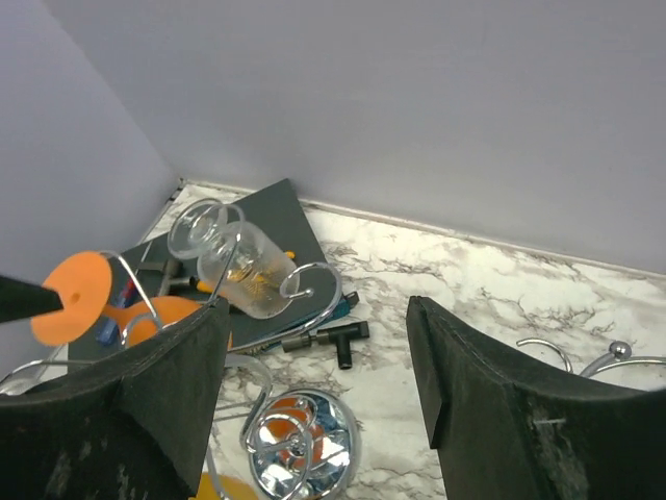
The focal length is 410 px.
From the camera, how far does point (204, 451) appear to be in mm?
119

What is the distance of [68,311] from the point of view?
0.306 m

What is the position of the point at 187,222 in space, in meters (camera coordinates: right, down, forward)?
(-0.121, -0.025, 0.331)

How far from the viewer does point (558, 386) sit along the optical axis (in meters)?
0.068

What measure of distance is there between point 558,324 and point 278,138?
1.675ft

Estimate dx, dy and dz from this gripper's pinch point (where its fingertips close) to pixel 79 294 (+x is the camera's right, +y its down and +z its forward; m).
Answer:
(-0.192, 0.012, 0.163)

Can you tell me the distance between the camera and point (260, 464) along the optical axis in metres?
0.524

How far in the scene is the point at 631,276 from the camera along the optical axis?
22.26 inches

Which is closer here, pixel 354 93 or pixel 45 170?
pixel 354 93

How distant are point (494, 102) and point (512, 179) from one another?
0.122m

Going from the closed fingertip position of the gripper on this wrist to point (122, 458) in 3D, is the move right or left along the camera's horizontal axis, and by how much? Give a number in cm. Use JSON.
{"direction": "left", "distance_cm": 3.3}

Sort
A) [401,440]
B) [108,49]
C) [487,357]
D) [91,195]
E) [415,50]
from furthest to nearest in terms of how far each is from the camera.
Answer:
1. [91,195]
2. [108,49]
3. [401,440]
4. [415,50]
5. [487,357]

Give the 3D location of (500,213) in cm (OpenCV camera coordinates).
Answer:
(24.4, -6.0, 60.5)

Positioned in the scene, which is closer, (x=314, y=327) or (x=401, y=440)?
(x=401, y=440)

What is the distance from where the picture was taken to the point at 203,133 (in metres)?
0.758

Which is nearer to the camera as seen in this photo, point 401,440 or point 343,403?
point 401,440

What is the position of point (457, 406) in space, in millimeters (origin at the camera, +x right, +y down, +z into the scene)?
(27, 34, 91)

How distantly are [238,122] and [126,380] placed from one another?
0.673 metres

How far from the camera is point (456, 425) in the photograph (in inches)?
3.61

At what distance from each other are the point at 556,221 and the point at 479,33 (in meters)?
0.291

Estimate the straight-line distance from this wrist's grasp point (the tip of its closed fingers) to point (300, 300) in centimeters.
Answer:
46.8

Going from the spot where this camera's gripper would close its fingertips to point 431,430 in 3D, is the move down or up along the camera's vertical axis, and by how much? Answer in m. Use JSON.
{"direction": "down", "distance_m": 0.031}

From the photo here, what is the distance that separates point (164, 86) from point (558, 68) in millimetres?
598

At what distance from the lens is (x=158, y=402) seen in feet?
0.292

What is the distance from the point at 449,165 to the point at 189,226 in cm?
38.5

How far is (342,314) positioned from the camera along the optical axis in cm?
61.9

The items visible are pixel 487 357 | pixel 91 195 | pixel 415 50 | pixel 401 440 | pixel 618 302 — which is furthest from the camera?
pixel 91 195
